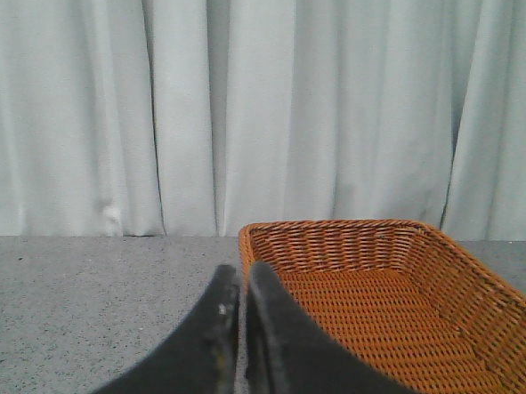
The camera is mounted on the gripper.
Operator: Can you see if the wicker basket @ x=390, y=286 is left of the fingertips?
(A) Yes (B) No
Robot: B
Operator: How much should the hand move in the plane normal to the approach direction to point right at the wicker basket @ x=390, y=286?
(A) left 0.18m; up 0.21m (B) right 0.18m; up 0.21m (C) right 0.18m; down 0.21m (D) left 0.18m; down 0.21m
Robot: C
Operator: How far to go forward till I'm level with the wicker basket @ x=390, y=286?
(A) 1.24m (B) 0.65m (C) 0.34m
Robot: C
